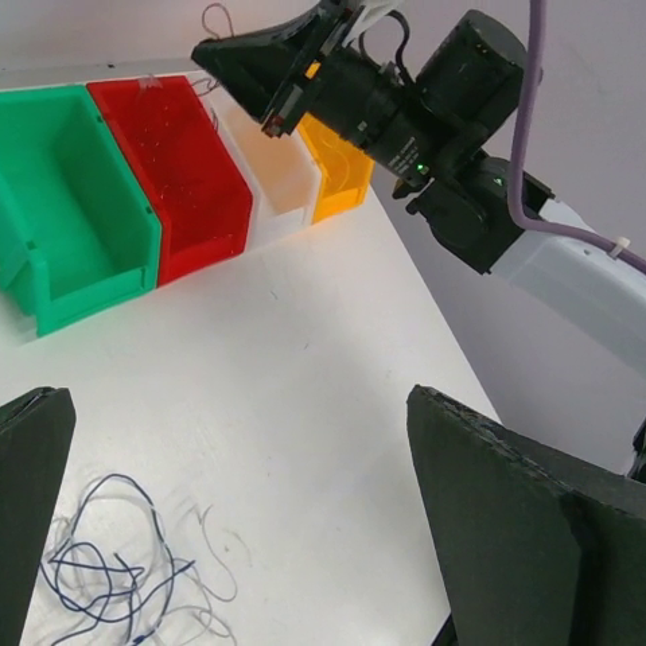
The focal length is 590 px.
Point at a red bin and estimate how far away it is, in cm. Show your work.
Pixel: (158, 117)
Edges: (147, 79), (213, 262)
Size in the image = √((213 − 147)² + (262 − 79)²) = 195 px
Physical size ≈ 18.0 cm
Depth = focal length × physical size / size in the image = 590 × 18.0 / 195 = 54.5 cm
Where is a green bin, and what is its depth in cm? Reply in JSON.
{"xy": [39, 175], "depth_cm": 51.6}
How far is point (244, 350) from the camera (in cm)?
59.1
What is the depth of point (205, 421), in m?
0.54
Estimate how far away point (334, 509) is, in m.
0.59
